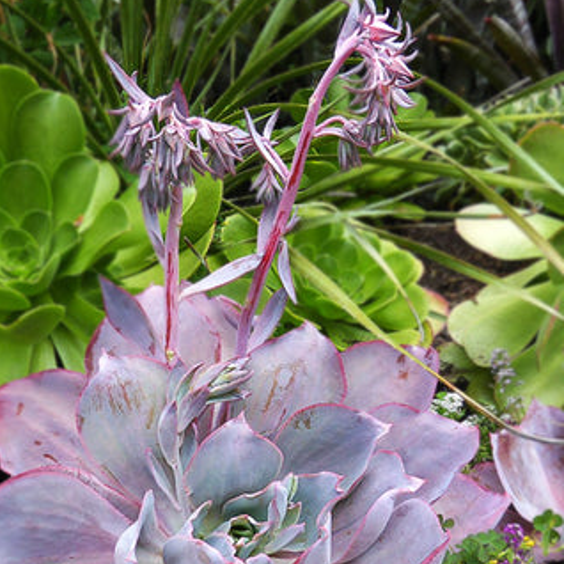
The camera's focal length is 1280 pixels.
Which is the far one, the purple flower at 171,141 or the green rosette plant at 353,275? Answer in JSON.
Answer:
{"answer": "green rosette plant"}
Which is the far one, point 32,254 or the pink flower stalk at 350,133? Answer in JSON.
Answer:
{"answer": "point 32,254"}
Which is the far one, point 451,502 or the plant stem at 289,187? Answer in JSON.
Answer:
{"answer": "point 451,502"}
